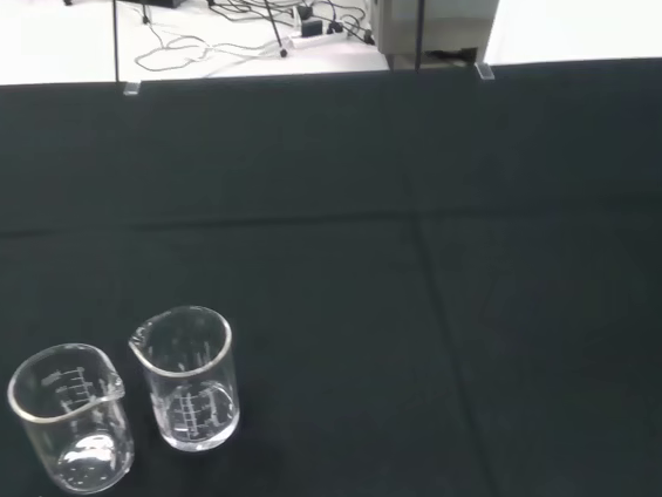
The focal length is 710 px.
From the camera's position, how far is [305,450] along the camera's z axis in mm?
551

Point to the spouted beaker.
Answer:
[186, 379]

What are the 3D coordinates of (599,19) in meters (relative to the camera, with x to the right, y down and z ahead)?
(0.826, -0.707, 2.251)

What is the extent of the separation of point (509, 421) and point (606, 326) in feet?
0.489

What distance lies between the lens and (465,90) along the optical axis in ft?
3.239

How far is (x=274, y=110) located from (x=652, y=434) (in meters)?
0.598

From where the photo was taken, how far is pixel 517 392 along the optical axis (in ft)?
1.954

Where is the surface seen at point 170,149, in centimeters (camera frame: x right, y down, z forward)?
(-19.5, -12.1, 87.4)

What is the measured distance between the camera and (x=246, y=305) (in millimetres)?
670

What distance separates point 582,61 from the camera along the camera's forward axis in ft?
3.449

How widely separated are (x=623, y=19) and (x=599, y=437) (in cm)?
201.5

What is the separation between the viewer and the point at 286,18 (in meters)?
2.643

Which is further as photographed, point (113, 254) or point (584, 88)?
point (584, 88)

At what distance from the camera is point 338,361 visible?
0.619m

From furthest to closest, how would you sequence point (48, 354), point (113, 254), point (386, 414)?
point (113, 254) > point (386, 414) > point (48, 354)

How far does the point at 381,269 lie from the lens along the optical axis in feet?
2.332

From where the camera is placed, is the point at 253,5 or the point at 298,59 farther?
the point at 253,5

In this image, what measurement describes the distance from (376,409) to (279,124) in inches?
18.04
